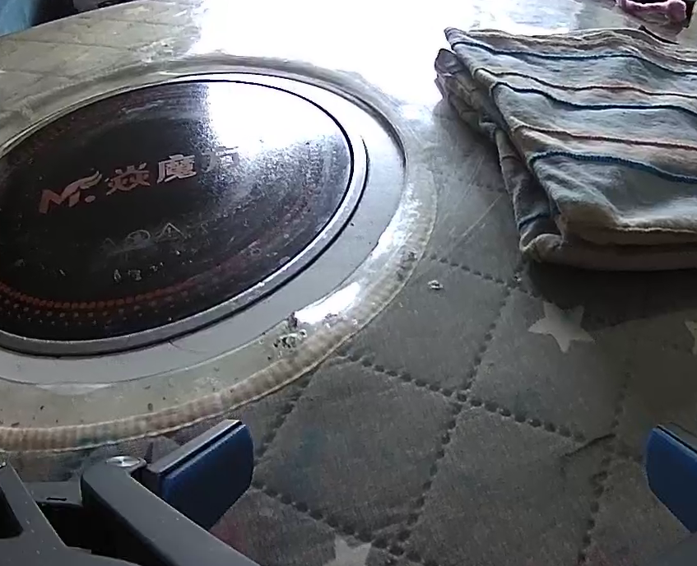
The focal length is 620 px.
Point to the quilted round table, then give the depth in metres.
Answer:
(530,409), 0.190 metres

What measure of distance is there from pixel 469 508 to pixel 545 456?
30mm

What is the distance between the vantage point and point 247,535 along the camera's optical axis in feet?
0.541

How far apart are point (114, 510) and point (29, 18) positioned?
4.870 ft

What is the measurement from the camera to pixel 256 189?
29.3cm

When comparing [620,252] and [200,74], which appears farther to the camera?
[200,74]

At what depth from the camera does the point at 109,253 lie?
10.45 inches

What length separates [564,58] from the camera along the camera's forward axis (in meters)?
0.332

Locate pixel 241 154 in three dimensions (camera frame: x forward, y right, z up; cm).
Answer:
(31.9, -5.8, 6.8)

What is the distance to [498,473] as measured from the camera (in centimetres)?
17.4

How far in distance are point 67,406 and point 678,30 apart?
0.556 meters

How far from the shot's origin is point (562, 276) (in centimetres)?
23.4

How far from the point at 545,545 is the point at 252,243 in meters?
0.171

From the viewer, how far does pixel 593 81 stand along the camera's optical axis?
12.22 inches

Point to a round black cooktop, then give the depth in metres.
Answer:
(151, 203), 0.290 metres

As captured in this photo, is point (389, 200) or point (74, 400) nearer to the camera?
point (74, 400)

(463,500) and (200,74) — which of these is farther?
(200,74)

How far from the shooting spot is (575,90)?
304 mm

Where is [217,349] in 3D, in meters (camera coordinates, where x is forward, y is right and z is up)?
(0.220, -0.048, -0.024)
